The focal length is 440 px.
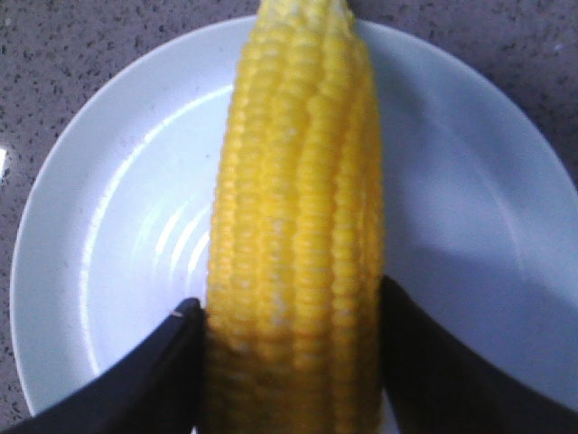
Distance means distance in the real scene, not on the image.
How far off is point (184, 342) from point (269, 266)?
23 mm

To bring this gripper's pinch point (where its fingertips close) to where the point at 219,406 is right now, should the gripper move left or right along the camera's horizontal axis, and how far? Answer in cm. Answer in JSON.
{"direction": "left", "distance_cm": 1.7}

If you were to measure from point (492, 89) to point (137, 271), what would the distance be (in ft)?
0.434

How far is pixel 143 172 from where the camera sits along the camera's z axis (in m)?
0.163

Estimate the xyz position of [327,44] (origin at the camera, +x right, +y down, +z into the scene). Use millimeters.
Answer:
(10, -40, 110)

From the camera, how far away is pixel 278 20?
0.115m

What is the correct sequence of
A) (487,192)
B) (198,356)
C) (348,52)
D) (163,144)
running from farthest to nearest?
(163,144) → (487,192) → (348,52) → (198,356)

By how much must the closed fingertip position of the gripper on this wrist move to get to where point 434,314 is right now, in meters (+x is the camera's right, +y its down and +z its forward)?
(0.046, 0.004, 0.032)

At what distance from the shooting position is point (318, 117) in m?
0.103

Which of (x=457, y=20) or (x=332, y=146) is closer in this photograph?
(x=332, y=146)

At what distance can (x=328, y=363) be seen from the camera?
92 mm

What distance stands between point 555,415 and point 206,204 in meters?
0.122

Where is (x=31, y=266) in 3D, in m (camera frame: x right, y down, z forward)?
(-0.088, 0.021, 0.156)

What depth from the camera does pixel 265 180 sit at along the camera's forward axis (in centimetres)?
10.1

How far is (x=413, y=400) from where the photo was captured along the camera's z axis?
0.078 meters

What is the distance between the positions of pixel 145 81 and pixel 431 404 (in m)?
0.127

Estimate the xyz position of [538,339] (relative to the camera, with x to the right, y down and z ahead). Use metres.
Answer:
(0.077, 0.040, 0.136)

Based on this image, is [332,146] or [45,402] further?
[45,402]

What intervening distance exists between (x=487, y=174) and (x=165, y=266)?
0.113m

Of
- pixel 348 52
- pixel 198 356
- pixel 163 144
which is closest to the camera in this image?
pixel 198 356

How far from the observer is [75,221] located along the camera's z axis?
0.526ft

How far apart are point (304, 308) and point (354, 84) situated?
0.182 feet

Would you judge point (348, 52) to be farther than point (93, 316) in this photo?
No

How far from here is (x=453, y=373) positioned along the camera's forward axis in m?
0.076

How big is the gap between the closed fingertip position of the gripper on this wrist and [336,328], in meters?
0.025

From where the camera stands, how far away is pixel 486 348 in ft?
0.469

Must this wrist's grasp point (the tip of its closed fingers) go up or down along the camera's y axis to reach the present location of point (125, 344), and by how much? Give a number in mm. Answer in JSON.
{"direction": "down", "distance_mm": 19}
